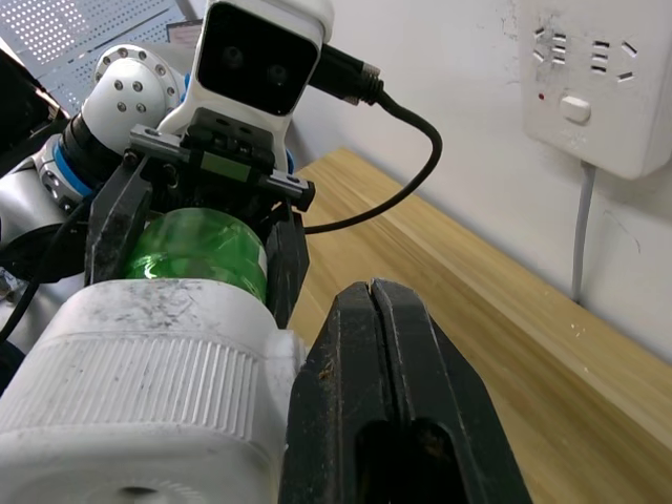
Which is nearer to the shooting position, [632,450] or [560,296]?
[632,450]

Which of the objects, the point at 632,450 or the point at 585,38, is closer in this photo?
the point at 585,38

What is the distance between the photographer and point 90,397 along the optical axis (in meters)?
0.068

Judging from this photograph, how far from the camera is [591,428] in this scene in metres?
0.310

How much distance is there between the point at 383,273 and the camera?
19.22 inches

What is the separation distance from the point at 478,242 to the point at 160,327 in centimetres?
44.2

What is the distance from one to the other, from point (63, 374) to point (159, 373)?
0.017 meters

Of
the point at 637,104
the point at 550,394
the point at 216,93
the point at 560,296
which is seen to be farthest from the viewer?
the point at 560,296

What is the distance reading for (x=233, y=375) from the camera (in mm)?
76

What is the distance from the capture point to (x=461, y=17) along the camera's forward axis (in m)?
0.314

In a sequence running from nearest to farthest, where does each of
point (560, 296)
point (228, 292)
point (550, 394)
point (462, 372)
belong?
point (462, 372) < point (228, 292) < point (550, 394) < point (560, 296)

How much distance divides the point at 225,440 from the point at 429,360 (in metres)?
0.037

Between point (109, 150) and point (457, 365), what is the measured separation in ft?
0.879

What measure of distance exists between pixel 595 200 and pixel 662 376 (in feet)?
0.506

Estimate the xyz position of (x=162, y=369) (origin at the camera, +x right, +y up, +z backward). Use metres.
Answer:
(-0.031, -0.021, -0.073)

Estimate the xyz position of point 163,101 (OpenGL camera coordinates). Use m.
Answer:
(-0.099, 0.085, -0.234)

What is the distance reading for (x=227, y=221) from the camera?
13.0 centimetres

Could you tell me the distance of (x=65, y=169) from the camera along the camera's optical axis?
268 mm

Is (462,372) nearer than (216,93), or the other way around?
(462,372)

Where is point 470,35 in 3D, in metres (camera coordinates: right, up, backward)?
(0.105, 0.167, -0.315)

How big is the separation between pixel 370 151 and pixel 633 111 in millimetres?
466

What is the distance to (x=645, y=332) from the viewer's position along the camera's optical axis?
1.055 ft

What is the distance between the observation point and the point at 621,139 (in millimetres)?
213
